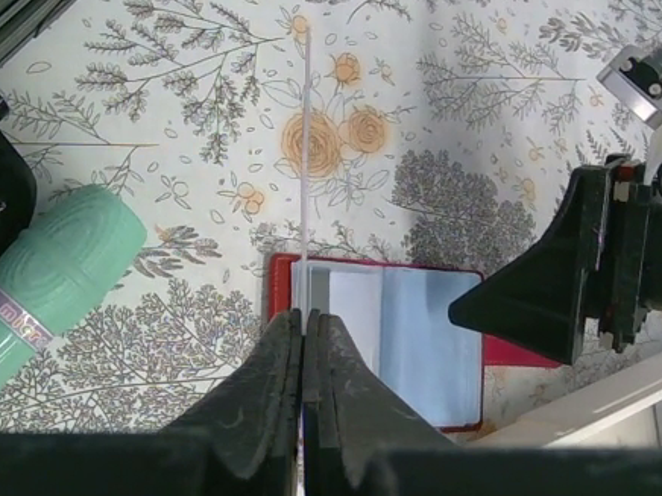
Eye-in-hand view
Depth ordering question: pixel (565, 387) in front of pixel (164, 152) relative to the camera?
nope
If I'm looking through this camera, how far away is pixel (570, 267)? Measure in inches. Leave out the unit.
13.1
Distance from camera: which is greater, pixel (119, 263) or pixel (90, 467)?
pixel (119, 263)
